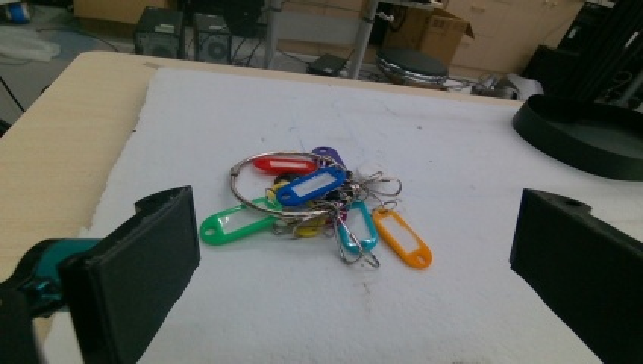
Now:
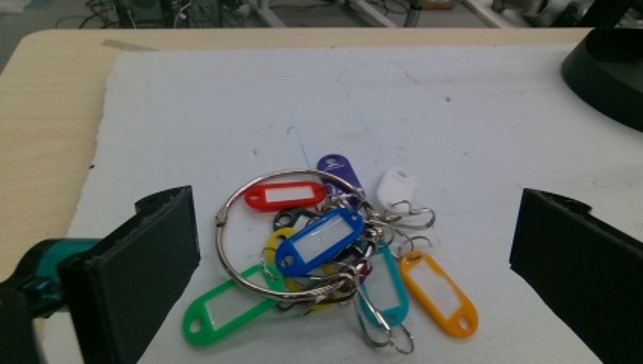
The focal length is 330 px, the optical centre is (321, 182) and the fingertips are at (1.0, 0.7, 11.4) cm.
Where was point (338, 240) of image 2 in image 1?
[325, 184]
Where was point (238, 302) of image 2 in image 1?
[245, 219]
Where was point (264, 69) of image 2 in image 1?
[273, 90]
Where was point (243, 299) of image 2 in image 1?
[248, 217]
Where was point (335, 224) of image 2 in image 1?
[323, 176]
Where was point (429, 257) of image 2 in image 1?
[396, 214]
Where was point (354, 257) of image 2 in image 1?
[336, 200]
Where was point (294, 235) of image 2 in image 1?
[291, 183]
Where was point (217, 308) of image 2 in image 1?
[228, 222]
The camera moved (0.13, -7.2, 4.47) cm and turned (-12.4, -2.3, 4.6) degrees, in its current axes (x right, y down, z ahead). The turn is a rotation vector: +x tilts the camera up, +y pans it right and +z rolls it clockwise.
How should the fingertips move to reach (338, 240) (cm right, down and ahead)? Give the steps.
In image 1: (325, 184)
Lens distortion: small
Corrected for the turn = (325, 184) rotated by (12.4, 2.3, -4.6) degrees = (336, 111)
Shift in y = 111 − 240 = -129 px
Pixels from centre = 111 − 182 = -71 px
Depth = (focal length × move down − pixels from centre × move ahead) / shift = (330 × (-7.2) − (-71) × 4.47) / (-129) = (-2376 − (-317.37)) / (-129) = -2058.63 / (-129) = 16.0 cm
Right of the camera = (x − centre x) × depth / focal length = (338 − 321) × 16.0 / 330 = 0.8 cm
Down from the camera = (y − centre y) × depth / focal length = (240 − 182) × 16.0 / 330 = 2.8 cm
Offset = (right, down, depth) − fingertips = (0.8, 2.8, 16.0) − (1.0, 0.7, 11.4) = (-0.2, 2.1, 4.6) cm
Between the fingers? no
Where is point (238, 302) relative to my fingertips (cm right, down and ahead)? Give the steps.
In image 1: (245, 219)
Lens distortion: small
Corrected for the turn = (245, 219) rotated by (12.4, 2.3, -4.6) degrees = (259, 153)
Shift in y = 153 − 302 = -149 px
Pixels from centre = 153 − 182 = -29 px
Depth = (focal length × move down − pixels from centre × move ahead) / shift = (330 × (-7.2) − (-29) × 4.47) / (-149) = (-2376 − (-129.63)) / (-149) = -2246.37 / (-149) = 15.1 cm
Right of the camera = (x − centre x) × depth / focal length = (238 − 321) × 15.1 / 330 = -3.8 cm
Down from the camera = (y − centre y) × depth / focal length = (302 − 182) × 15.1 / 330 = 5.5 cm
Offset = (right, down, depth) − fingertips = (-3.8, 5.5, 15.1) − (1.0, 0.7, 11.4) = (-4.8, 4.8, 3.7) cm
Between the fingers? no
